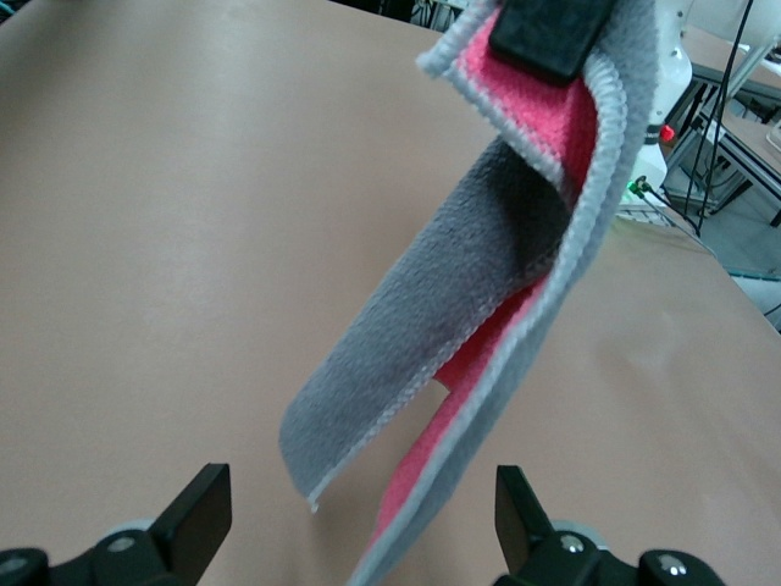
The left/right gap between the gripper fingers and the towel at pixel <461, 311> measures 32 mm right.
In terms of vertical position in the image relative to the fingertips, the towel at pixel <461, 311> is further up.
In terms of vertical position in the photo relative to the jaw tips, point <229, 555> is further down.
